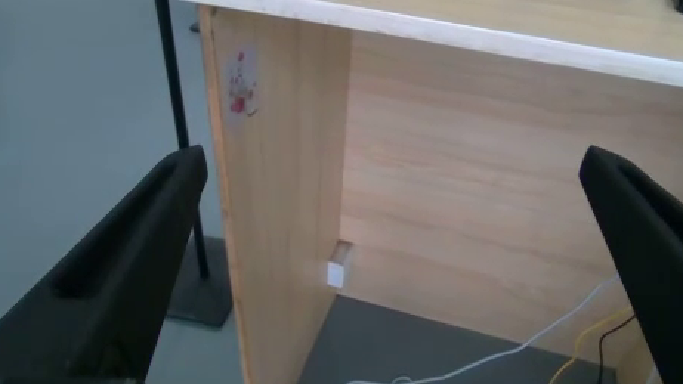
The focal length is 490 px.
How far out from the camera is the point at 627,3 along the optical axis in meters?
0.438

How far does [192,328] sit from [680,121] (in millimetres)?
1124

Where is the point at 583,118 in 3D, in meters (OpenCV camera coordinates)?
(0.415, -0.125, 0.799)

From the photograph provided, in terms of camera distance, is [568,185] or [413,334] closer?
[568,185]

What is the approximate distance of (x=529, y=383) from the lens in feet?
3.500

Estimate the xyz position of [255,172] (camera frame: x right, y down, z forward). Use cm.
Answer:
(-12.1, -2.7, 66.8)

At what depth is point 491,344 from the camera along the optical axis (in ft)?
3.687

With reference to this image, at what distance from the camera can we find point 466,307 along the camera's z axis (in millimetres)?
1140

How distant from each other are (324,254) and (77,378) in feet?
3.237

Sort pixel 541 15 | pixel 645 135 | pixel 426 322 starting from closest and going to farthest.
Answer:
pixel 541 15 < pixel 645 135 < pixel 426 322

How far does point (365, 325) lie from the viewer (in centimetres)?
116.4

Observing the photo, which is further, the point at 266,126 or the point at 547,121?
the point at 547,121

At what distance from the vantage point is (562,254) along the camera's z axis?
972mm

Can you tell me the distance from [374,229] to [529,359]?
476 mm

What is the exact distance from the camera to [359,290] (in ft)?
3.962

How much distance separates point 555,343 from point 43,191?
5.415ft

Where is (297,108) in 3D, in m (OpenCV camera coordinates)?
(-0.066, -0.126, 0.721)

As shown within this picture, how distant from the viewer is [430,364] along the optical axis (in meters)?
1.100

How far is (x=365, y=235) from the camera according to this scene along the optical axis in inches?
43.17

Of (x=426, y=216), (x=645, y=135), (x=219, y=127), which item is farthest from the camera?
(x=426, y=216)

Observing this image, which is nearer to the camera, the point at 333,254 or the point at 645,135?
the point at 645,135

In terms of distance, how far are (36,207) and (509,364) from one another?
1.516m

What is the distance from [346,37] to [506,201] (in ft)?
1.456
